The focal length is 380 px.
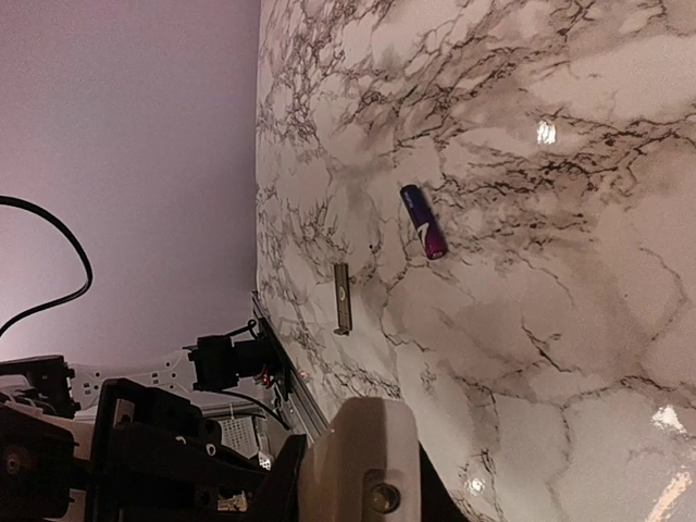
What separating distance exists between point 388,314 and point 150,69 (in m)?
0.702

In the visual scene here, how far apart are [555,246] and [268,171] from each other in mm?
504

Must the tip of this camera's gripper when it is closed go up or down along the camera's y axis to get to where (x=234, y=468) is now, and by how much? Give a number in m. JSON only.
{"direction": "down", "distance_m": 0.031}

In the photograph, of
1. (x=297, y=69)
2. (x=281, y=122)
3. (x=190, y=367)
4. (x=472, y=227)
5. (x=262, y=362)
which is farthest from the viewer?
(x=262, y=362)

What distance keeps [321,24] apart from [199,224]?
507 millimetres

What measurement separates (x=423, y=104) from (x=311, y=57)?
219mm

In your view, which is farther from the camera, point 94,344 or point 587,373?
point 94,344

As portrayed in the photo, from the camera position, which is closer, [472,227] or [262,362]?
[472,227]

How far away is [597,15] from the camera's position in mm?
86

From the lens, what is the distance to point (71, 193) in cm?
60.9

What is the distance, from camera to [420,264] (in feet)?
0.675

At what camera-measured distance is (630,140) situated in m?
0.087

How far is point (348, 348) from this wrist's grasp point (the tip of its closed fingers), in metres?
0.222

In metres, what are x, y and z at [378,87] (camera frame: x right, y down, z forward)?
(0.026, -0.113, 0.231)

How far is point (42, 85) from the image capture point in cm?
54.0

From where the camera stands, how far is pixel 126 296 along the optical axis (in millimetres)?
701

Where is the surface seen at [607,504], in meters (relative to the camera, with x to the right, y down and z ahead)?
(0.097, 0.089, 0.091)

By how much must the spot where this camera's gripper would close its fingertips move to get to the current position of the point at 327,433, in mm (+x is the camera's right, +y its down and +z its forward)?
(-4, -20, -32)

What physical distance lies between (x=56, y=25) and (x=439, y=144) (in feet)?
2.782

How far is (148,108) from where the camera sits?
0.639 meters

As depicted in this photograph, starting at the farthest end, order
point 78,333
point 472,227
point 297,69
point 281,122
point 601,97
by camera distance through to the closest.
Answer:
point 78,333 → point 281,122 → point 297,69 → point 472,227 → point 601,97

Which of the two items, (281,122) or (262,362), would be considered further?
(262,362)

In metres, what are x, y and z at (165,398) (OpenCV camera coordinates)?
(-0.089, 0.072, 0.169)

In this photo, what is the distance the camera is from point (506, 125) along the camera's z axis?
5.38 inches

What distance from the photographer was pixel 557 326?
121 mm

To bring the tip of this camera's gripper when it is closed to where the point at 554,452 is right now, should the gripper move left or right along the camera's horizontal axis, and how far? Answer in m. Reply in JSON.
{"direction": "right", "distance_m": 0.083}

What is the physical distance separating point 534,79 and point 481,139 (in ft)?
0.127
